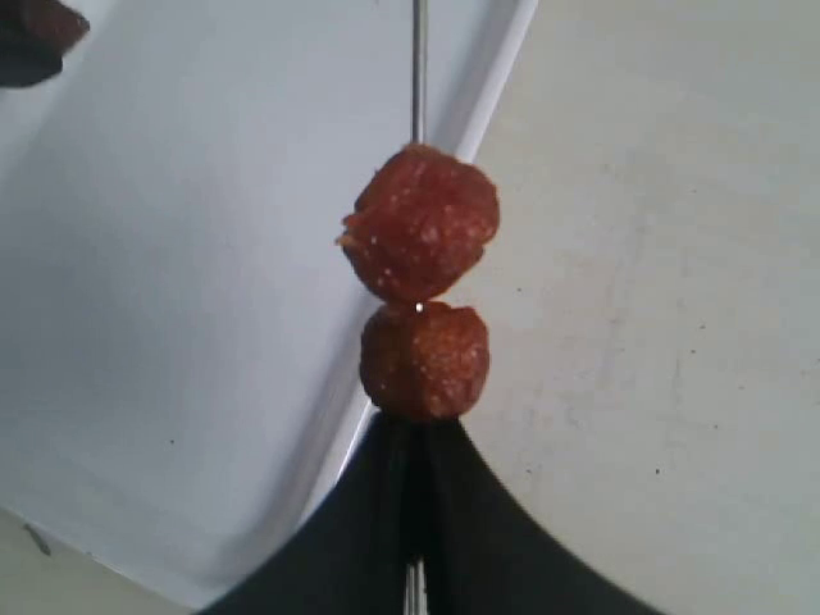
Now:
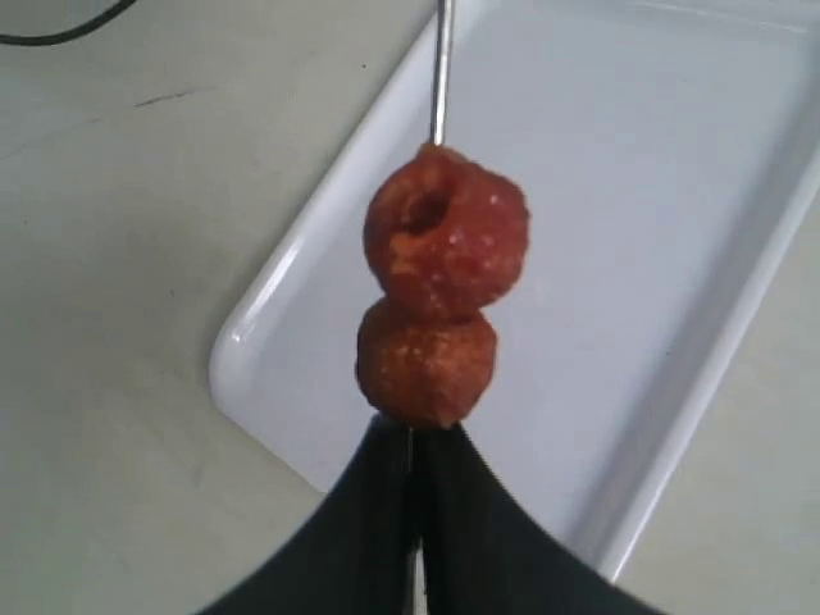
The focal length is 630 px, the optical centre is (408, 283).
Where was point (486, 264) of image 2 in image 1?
moved
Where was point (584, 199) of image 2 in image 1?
[282, 127]
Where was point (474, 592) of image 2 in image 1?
on the gripper
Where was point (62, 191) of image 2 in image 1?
out of view
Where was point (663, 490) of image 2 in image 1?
[364, 424]
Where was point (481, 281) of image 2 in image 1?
moved
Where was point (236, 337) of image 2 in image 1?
out of view
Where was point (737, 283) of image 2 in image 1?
hidden
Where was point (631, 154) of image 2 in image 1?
[326, 76]
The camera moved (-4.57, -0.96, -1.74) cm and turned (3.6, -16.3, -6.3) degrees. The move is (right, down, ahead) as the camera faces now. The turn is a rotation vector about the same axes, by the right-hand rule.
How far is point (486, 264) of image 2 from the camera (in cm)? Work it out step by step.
Same point in image 1: it moved, so can't triangulate
Estimated depth ≈ 9.0 cm
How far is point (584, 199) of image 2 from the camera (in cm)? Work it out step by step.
Same point in image 1: (282, 127)
Lens distortion: small
With the camera's turn undone = (282, 127) rotated by (-3.6, 16.3, 6.3) degrees = (478, 167)
Shift in x = 478 − 584 = -106 px
Pixels from centre = 478 − 408 = 70 px
Depth = (focal length × move right − pixels from centre × move ahead) / shift = (630 × (-4.57) − 70 × (-1.74)) / (-106) = (-2879.1 − (-121.8)) / (-106) = -2757.3 / (-106) = 26.0 cm
